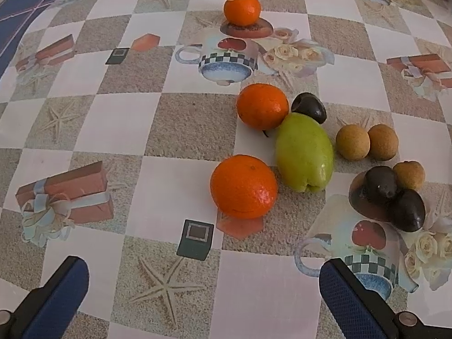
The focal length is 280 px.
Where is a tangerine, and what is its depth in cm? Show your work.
Position in the image: (243, 186)
Endpoints: (210, 186), (277, 186)
Size in the image = 277 - 210 = 67 px
True size ~ 4.0 cm
Distance from the camera = focal length * true size / size in the image = 280 * 4.0 / 67 = 16.7 cm
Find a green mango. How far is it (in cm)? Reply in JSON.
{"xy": [303, 147], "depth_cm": 15.7}
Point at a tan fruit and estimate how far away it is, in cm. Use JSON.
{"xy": [351, 141], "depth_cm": 17.0}
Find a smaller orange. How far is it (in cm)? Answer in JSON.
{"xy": [243, 10], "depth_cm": 23.2}
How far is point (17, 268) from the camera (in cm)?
18.7
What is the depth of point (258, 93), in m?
0.182
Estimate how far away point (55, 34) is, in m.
0.299
